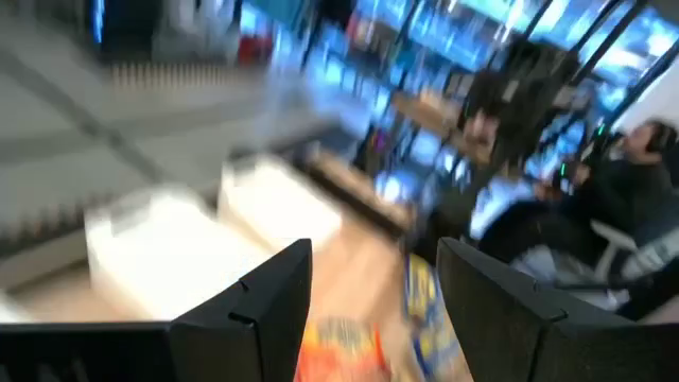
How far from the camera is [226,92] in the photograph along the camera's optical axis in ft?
9.519

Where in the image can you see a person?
(637, 159)

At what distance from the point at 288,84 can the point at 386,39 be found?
3.768 feet

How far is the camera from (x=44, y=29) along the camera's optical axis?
242.8 cm

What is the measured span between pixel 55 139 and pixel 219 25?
219.0 centimetres

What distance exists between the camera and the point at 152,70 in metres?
2.625

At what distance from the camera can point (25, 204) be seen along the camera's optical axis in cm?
133.5

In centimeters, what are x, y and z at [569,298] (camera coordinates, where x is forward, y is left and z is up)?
(6.6, -4.4, -2.0)

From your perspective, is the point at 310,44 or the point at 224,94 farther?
the point at 310,44

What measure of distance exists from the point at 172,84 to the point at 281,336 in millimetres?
2952

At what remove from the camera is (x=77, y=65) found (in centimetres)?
222.8

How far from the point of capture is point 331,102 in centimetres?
357.1

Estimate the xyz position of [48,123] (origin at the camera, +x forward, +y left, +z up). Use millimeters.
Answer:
(1707, 1486, 355)

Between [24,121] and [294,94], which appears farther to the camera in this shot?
[294,94]

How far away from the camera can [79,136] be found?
173.3 cm

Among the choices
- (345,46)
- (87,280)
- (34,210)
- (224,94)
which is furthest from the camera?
(345,46)

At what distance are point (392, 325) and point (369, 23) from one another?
3.174 metres

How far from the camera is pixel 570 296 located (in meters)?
0.067
